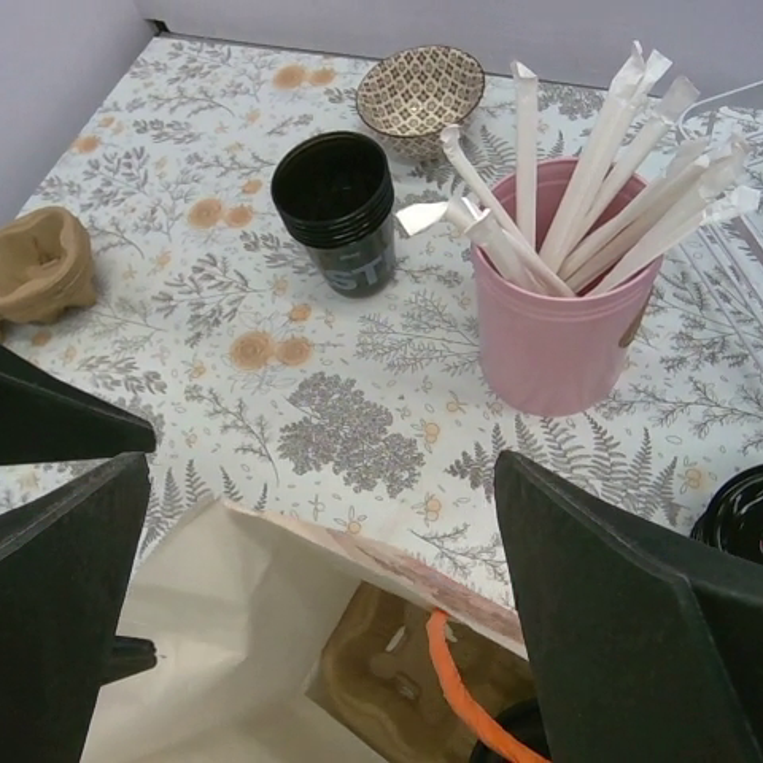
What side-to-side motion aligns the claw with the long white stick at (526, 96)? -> Right by 11.2 cm
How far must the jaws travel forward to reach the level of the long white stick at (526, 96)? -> Around 26.5 cm
